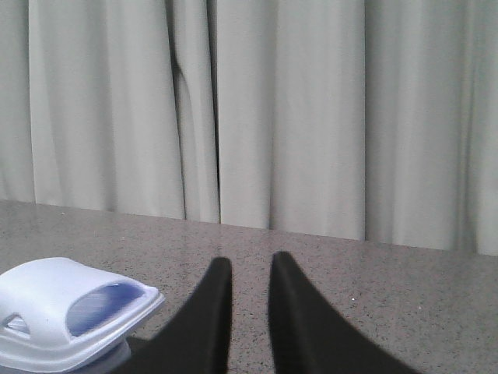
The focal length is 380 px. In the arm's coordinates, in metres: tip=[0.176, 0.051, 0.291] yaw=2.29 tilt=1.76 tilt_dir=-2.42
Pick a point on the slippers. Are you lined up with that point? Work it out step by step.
Slippers: pixel (70, 308)
Where the gripper would land if lowered vertically: below the image
Offset right in the image ≈ -0.128 m
Offset up in the image ≈ 0.142 m
Image right, in the arm's axes = (cos(yaw), sin(yaw)) = (cos(2.29), sin(2.29)) = (-0.659, 0.752)
Image up, in the arm's axes = (-sin(yaw), cos(yaw)) = (-0.752, -0.659)
Move = offset right * image right + offset up * image up = -0.128 * (-0.659, 0.752) + 0.142 * (-0.752, -0.659) = (-0.022, -0.190) m
Target = tip + move = (0.176, 0.051) + (-0.022, -0.190) = (0.154, -0.139) m
Distance to move = sqrt((-0.022)^2 + (-0.190)^2) = 0.191 m
Lined up (within 0.02 m)? 0.191 >= 0.02, so no
